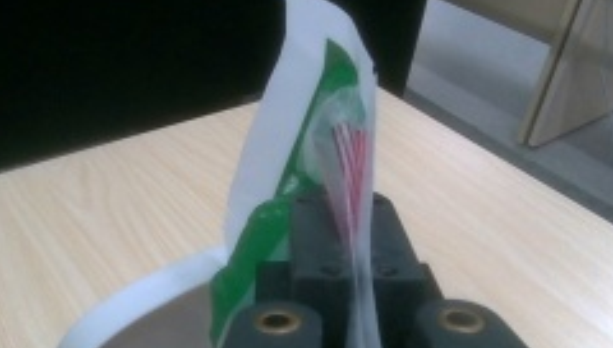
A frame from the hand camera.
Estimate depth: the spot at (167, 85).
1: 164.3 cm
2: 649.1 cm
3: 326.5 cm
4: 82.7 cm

4: 82.7 cm

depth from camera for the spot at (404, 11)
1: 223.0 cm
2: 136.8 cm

2: 136.8 cm

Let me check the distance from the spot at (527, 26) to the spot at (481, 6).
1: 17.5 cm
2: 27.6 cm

1: 17.5 cm

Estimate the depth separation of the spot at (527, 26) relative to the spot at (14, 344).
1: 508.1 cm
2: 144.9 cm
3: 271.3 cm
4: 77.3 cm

2: 144.9 cm

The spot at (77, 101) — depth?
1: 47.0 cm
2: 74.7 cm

2: 74.7 cm

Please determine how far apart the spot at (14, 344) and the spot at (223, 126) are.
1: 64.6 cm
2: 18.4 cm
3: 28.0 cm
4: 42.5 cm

3: 28.0 cm

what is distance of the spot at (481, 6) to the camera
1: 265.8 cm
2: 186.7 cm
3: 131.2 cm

2: 186.7 cm

